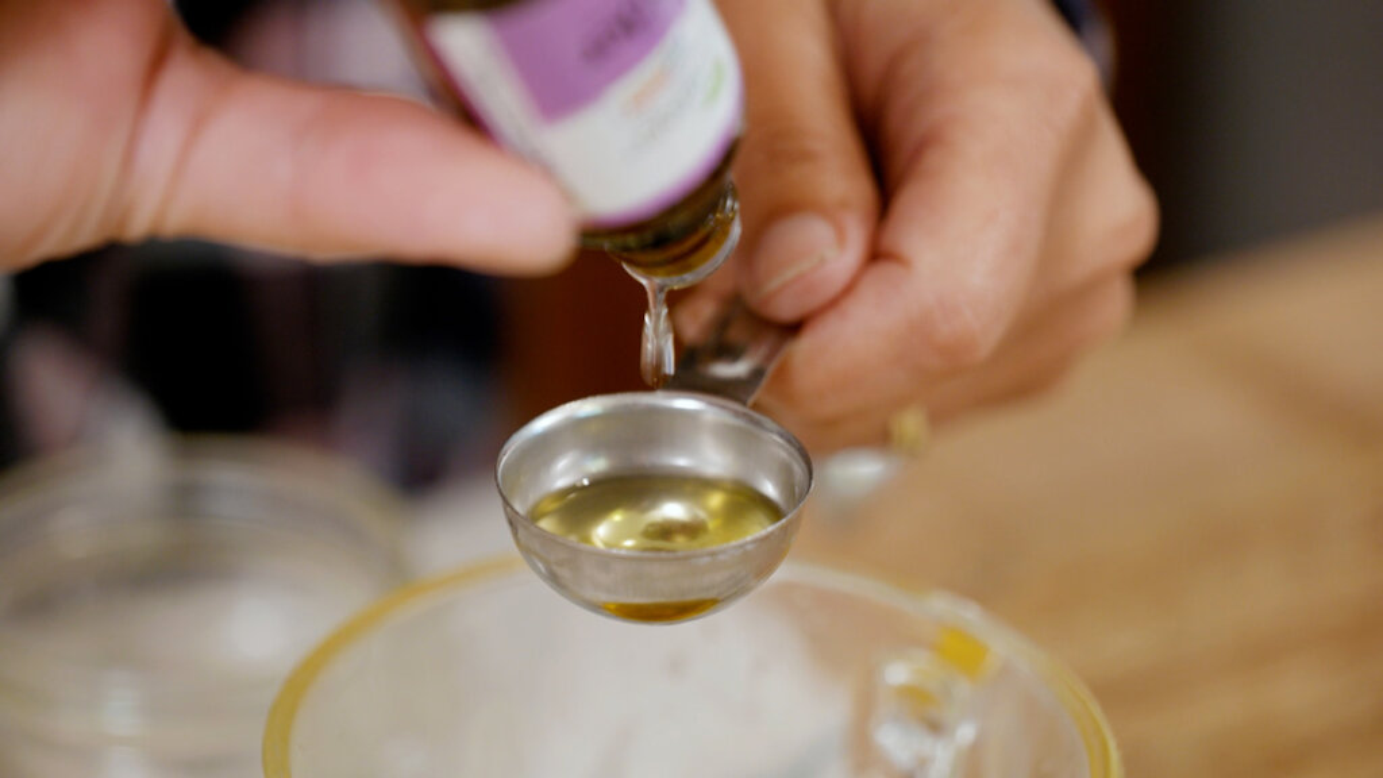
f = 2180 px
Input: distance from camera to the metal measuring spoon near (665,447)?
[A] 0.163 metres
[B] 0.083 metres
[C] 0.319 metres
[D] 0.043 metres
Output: [C] 0.319 metres
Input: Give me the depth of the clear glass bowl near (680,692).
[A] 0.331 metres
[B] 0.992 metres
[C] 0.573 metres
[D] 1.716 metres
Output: [A] 0.331 metres
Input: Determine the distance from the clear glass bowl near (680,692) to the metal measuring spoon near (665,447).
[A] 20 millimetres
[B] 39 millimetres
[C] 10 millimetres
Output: [B] 39 millimetres
